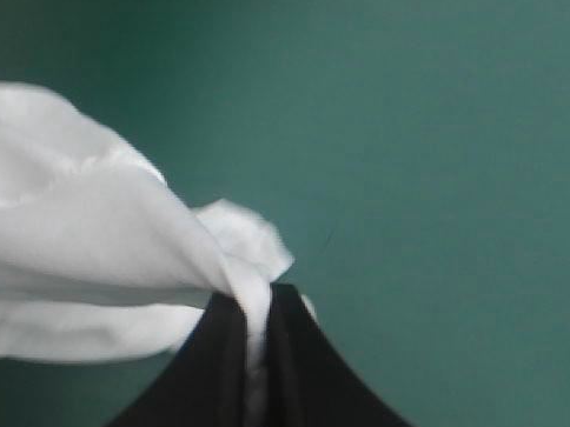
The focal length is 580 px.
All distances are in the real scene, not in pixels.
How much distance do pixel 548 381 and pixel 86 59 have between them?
36.4 cm

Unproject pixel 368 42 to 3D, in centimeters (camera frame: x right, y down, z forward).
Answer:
(5.8, -12.0, 40.6)

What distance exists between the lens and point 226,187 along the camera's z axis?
383mm

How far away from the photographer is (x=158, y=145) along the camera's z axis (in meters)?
0.383

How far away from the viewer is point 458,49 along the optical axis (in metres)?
0.411

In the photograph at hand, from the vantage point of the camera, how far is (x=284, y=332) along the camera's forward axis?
0.098 m

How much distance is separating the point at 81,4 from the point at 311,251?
0.233 meters

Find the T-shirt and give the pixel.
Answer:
(52, 235)

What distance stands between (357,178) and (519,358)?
15.0 centimetres

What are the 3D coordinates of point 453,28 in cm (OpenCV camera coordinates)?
(11.9, -13.1, 41.3)

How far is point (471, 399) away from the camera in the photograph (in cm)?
37.8

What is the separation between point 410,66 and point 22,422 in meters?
0.338

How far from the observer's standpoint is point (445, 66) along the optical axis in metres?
0.409

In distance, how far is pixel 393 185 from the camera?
0.394m

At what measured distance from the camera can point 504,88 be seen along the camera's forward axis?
0.410 meters
